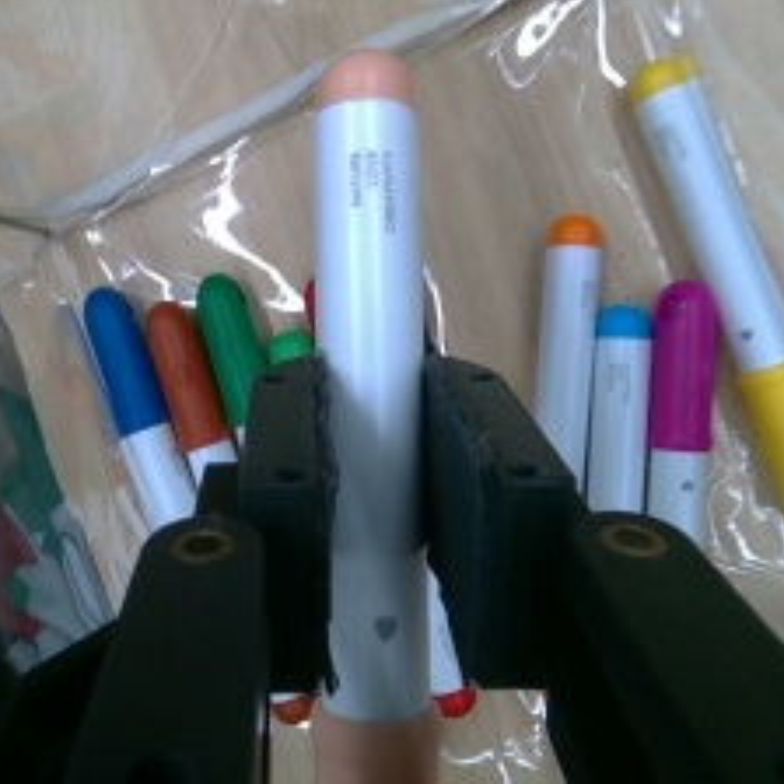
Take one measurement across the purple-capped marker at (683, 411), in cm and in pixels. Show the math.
Real span ≈ 1.4 cm
Edges: (651, 409), (707, 413)
Apparent span = √((707 - 651)² + (413 - 409)²) = 56 px
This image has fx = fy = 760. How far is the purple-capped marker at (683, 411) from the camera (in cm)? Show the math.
Distance from the camera = focal length · real span / apparent span = 760 · 1.4 / 56 = 19.0 cm
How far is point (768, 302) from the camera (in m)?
0.200
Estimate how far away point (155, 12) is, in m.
0.244
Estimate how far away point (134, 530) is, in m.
0.248
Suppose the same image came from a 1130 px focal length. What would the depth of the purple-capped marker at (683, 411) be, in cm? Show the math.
Distance from the camera = focal length · real span / apparent span = 1130 · 1.4 / 56 = 28.2 cm
